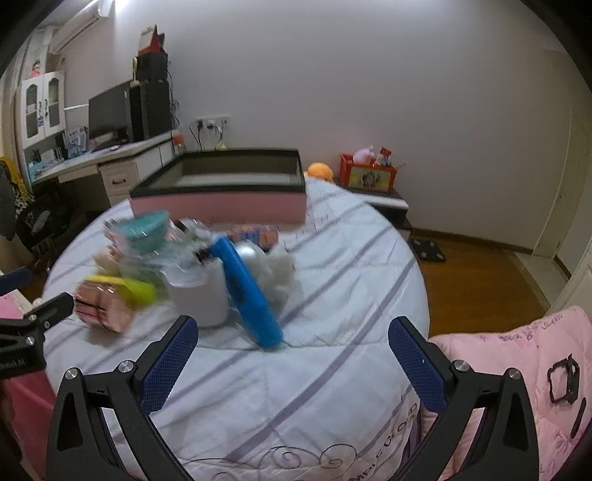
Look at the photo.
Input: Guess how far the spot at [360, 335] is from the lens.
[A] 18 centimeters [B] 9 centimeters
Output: A
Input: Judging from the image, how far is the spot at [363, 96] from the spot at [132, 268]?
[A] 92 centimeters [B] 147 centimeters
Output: B
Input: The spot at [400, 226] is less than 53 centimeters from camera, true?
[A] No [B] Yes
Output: A
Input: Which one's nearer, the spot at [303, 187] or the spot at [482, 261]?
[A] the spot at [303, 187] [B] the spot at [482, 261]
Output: A
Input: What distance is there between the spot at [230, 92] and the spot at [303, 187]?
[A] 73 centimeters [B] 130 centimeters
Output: B
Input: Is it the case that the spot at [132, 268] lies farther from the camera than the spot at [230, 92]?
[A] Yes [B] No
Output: B
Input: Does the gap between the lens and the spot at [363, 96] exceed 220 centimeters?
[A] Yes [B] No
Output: B
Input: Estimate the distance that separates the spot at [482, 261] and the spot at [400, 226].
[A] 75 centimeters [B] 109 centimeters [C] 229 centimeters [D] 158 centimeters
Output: B
